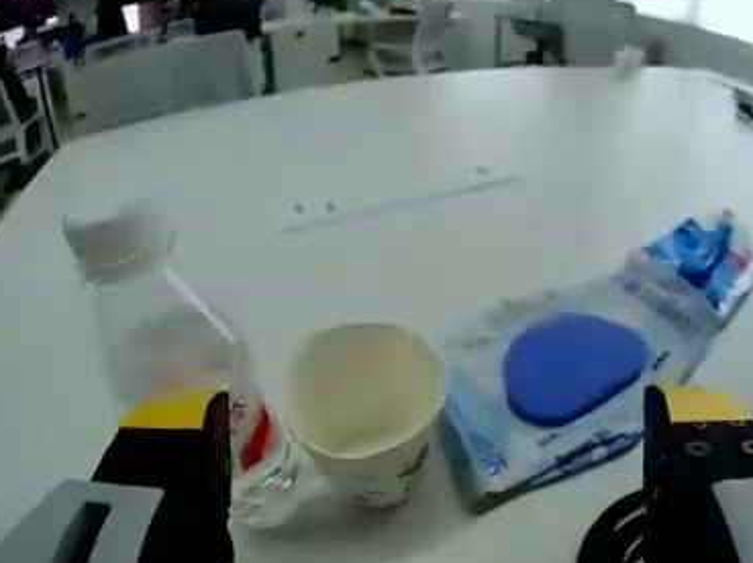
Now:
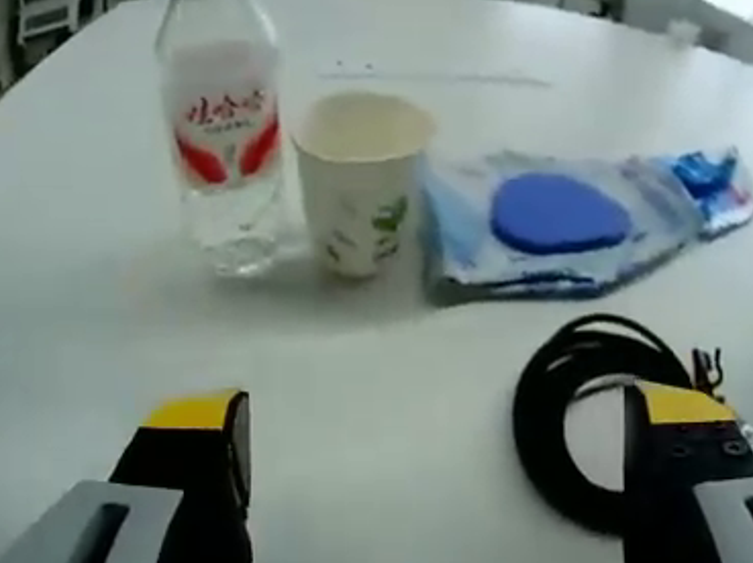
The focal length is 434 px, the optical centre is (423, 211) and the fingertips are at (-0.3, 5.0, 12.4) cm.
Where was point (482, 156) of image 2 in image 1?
[481, 316]
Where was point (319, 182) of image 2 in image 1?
[331, 464]
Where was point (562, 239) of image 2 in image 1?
[585, 399]
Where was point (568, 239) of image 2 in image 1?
[591, 397]
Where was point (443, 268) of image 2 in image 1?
[476, 483]
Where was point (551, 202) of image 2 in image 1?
[564, 354]
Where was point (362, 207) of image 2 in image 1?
[382, 475]
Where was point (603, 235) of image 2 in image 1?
[623, 376]
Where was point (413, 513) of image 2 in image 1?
out of view
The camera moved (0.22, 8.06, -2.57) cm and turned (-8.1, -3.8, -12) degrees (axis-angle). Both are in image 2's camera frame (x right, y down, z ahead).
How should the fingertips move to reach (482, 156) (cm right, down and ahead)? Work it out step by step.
In image 1: (481, 316)
Lens distortion: small
With the camera's turn undone = (481, 316) rotated by (8.1, 3.8, 12) degrees = (492, 266)
Shift in y = 266 − 156 = 110 px
Pixels from centre = 266 − 211 = 55 px
Depth = (focal length × move down − pixels from centre × move ahead) ÷ shift = (434 × 8.06 − 55 × (-2.57)) ÷ 110 = (3498.04 − (-141.35)) ÷ 110 = 3639.39 ÷ 110 = 33.1 cm
Right of the camera = (x − centre x) × depth ÷ focal length = (482 − 423) × 33.1 ÷ 434 = 4.5 cm
Down from the camera = (y − centre y) × depth ÷ focal length = (156 − 211) × 33.1 ÷ 434 = -4.2 cm
From the fingertips = (right, down, depth) − fingertips = (4.5, -4.2, 33.1) − (-0.3, 5.0, 12.4) = (4.8, -9.2, 20.7) cm
If I closed now, would that point be between the fingertips? no
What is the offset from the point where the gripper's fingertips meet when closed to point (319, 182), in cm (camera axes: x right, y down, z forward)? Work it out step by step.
In image 1: (331, 464)
Lens distortion: too large to triangulate
Depth ≈ 18.3 cm
Right of the camera = (x − centre x) × depth ÷ focal length = (319 − 423) × 18.3 ÷ 434 = -4.4 cm
Down from the camera = (y − centre y) × depth ÷ focal length = (182 − 211) × 18.3 ÷ 434 = -1.2 cm
From the fingertips = (right, down, depth) − fingertips = (-4.4, -1.2, 18.3) − (-0.3, 5.0, 12.4) = (-4.1, -6.2, 5.9) cm
If I closed now, would that point be between the fingertips? no
